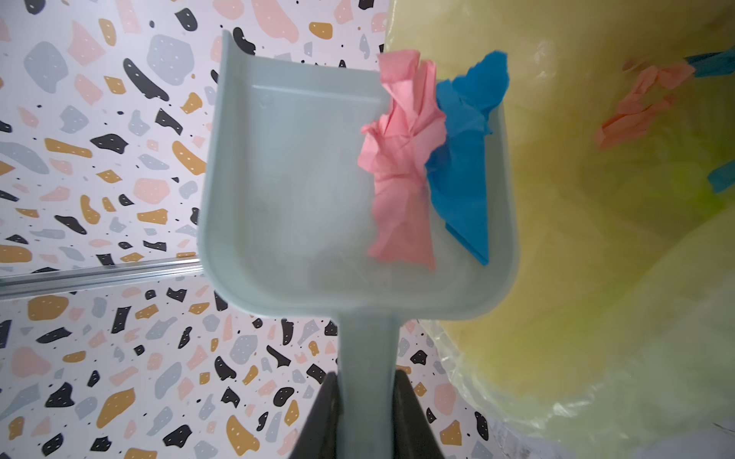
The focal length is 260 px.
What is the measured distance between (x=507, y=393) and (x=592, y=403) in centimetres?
3.2

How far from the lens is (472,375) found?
0.129 m

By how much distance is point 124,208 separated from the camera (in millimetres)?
488

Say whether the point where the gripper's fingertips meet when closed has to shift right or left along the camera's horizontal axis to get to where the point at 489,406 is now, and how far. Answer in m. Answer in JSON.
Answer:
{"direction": "right", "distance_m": 0.059}

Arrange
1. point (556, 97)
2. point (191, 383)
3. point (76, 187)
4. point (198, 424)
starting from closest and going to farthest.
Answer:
point (556, 97) → point (76, 187) → point (198, 424) → point (191, 383)

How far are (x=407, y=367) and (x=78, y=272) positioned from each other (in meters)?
0.748

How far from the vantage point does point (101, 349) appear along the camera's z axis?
514 mm

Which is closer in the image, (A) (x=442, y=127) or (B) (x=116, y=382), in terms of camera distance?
(A) (x=442, y=127)

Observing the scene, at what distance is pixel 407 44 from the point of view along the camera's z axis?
0.191 m

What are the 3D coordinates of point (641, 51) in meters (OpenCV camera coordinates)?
(0.234, -0.150, 0.217)

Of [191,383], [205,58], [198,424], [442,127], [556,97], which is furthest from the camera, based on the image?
[191,383]

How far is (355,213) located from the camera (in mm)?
121

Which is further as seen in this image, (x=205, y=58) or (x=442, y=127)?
(x=205, y=58)

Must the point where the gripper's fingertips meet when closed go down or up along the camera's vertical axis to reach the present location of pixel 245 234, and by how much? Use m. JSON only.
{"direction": "up", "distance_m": 0.054}

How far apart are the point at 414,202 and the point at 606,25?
0.765 feet

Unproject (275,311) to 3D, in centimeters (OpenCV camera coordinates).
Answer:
(-3.1, 2.3, 9.1)

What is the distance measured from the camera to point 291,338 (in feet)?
1.970

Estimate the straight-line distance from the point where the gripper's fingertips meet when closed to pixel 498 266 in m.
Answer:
0.071

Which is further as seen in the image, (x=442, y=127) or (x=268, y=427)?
(x=268, y=427)

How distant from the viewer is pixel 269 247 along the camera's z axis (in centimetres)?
11.3

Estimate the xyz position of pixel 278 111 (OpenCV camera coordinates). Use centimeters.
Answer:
(-4.1, -5.8, 12.3)

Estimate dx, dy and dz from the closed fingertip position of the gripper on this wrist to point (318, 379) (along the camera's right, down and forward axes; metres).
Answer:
(-0.097, 0.228, 0.470)

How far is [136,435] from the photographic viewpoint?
45.9 cm

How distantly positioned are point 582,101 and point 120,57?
0.543 m

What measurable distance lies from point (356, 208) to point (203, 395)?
0.580 m

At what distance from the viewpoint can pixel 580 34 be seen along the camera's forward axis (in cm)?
20.8

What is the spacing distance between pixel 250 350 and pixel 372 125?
0.579 meters
